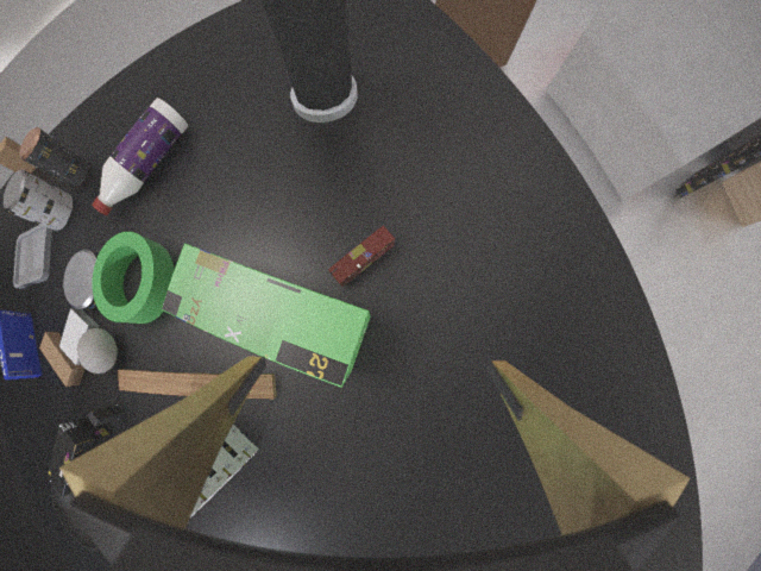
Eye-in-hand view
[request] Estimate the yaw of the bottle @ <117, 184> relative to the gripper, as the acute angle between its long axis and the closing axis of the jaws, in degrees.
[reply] 56°
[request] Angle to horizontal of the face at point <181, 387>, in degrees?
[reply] 0°
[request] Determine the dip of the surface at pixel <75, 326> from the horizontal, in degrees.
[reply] 0°
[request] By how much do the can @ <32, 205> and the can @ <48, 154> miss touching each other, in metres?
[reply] 0.012 metres
